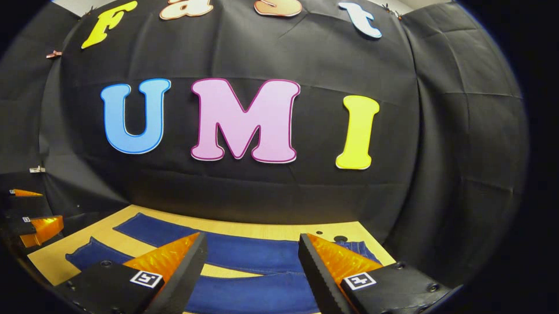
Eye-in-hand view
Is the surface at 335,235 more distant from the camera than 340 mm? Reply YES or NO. YES
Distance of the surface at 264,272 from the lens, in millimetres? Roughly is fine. Around 434 mm
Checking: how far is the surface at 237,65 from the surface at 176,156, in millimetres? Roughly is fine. Around 417 mm
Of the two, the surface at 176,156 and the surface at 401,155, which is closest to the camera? The surface at 176,156
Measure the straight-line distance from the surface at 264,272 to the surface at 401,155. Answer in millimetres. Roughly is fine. Around 782 mm
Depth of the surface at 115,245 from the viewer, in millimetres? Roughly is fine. Around 364 mm
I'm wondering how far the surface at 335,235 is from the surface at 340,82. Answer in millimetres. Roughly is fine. Around 679 mm
